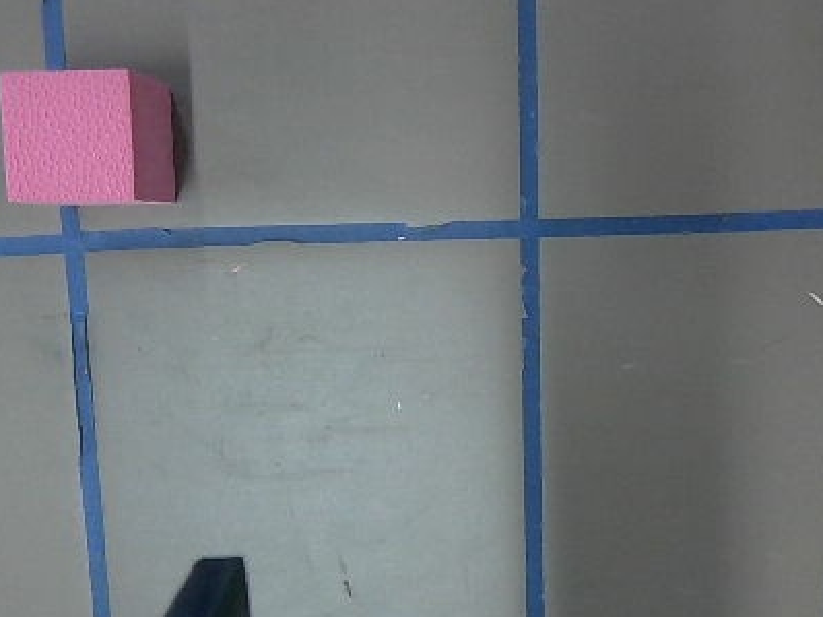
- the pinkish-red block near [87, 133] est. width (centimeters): 7.6
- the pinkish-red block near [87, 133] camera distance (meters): 0.441
